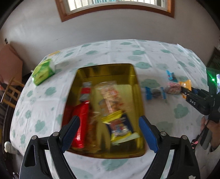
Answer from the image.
- Does the camera see the surface at column 103, row 148 at a greater distance than the gold tin at column 131, row 71?
- no
- Say whether the surface at column 142, row 128 is located less than 20 centimetres from the camera that shot this.
- yes
- For this image, determine the depth of the surface at column 137, row 108. Report lengths in centimetres.
- 20.9 centimetres
- Depth to the surface at column 62, row 48, please. Report lengths in centimetres.
- 108.0 centimetres
- Can you tell how much farther the camera is from the surface at column 68, row 45 than from the surface at column 55, row 128? Report lengths in centimetres.
- 84.7 centimetres
